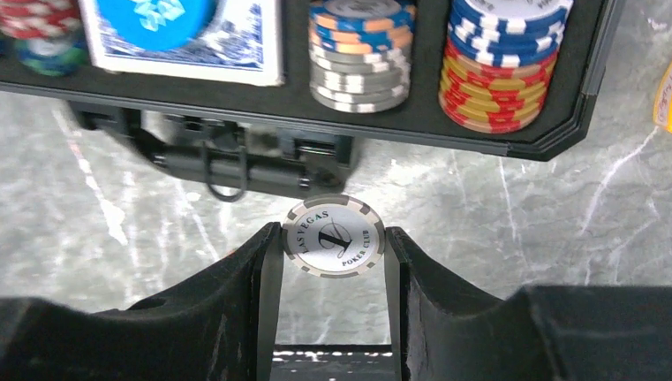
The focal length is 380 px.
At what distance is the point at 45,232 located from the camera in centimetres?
33.5

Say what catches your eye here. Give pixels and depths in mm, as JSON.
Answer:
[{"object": "grey-and-white chip", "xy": [333, 234], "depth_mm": 149}]

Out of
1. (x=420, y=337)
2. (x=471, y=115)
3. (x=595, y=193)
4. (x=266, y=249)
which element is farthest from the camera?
(x=595, y=193)

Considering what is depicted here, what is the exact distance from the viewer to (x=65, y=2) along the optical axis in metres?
0.175

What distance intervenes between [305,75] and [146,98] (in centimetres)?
8.3

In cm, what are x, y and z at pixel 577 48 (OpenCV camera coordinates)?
(8.4, -4.9, 12.8)

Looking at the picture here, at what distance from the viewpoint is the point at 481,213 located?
0.216 metres

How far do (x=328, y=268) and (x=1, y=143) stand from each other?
0.304m

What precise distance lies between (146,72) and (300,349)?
0.229 m

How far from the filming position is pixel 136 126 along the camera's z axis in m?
0.207

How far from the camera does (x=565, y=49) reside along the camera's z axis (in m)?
0.129

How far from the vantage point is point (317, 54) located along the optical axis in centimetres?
14.3

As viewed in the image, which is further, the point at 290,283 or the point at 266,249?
the point at 290,283

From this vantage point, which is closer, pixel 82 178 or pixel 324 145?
pixel 324 145

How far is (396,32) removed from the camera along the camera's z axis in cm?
13.3

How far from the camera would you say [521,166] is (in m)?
0.199

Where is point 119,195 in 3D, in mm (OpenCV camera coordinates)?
(-161, 4, 291)

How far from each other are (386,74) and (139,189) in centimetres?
22.0
